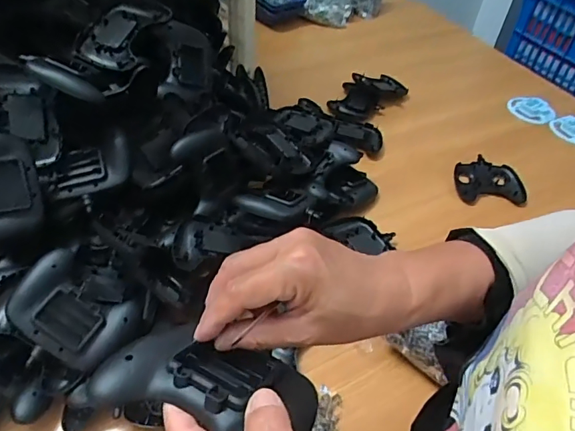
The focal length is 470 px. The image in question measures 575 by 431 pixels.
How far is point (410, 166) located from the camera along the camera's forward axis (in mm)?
888

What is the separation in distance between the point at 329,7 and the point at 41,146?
35.46 inches

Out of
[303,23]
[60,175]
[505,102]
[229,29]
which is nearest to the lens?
[60,175]

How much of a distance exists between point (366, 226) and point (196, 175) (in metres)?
0.275

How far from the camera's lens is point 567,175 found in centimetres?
91.7

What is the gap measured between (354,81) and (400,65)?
0.534ft

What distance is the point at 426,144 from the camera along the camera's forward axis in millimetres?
947

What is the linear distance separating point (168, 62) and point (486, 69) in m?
0.837

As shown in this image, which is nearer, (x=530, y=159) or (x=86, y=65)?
(x=86, y=65)

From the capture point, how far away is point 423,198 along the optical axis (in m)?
0.821

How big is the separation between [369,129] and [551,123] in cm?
43.9

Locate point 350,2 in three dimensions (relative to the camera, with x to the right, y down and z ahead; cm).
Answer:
(16.9, -56.9, 124.6)

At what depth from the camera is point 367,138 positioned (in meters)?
0.904

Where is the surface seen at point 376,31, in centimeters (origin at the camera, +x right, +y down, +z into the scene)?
(22.8, -47.3, 120.0)

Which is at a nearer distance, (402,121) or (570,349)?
(570,349)

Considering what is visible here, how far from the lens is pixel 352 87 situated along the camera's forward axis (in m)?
1.034

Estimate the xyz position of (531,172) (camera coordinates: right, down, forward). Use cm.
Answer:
(48.5, -8.6, 92.1)

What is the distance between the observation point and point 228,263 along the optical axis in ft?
0.958

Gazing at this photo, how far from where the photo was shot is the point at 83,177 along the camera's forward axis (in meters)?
0.569

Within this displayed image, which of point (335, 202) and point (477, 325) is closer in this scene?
point (477, 325)

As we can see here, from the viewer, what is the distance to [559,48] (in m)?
1.384

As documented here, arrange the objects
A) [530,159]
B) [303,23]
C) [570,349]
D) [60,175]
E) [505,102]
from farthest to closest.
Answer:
[303,23] → [505,102] → [530,159] → [60,175] → [570,349]

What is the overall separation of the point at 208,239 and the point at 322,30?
0.807 m
